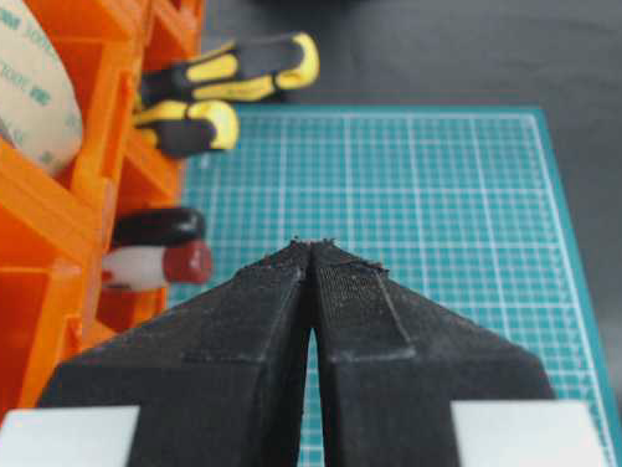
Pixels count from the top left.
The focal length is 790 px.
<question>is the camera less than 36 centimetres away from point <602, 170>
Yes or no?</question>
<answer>no</answer>
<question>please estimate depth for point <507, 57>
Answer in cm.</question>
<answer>The depth is 66.4 centimetres.</answer>
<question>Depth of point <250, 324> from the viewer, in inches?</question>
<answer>About 3.8 inches from the camera.</answer>
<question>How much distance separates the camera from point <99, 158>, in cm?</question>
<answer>It's 26.0 centimetres away.</answer>
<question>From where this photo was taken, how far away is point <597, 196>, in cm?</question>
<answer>Depth: 57.4 centimetres.</answer>
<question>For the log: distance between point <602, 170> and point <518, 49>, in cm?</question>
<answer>Just about 14.4 centimetres.</answer>
